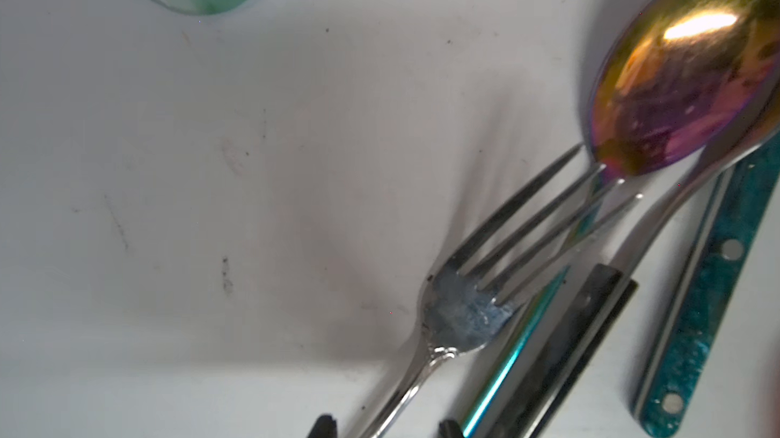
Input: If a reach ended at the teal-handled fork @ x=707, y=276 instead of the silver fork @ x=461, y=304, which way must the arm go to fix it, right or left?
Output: left
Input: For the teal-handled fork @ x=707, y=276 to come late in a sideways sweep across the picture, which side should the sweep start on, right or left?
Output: left
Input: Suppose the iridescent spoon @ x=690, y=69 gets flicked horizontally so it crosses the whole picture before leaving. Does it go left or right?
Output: left
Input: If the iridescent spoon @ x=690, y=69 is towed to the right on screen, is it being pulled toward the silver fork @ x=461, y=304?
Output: no
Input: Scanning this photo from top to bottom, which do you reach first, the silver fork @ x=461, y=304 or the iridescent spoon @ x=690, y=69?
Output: the iridescent spoon
